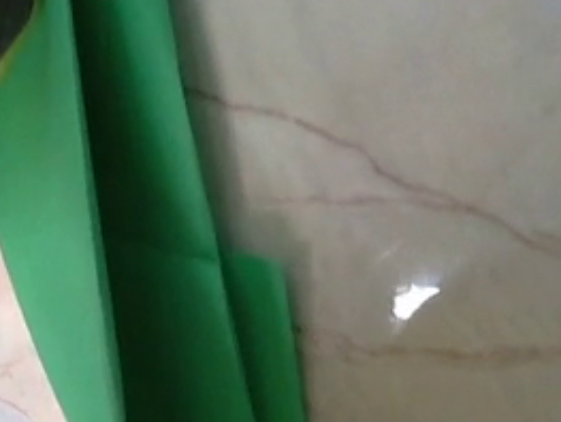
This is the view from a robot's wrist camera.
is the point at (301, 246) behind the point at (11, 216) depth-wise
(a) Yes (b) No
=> (b) No
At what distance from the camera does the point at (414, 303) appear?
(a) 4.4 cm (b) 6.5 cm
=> (b) 6.5 cm
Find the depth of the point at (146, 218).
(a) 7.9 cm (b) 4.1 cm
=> (a) 7.9 cm
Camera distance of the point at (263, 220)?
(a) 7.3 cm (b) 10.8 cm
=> (a) 7.3 cm
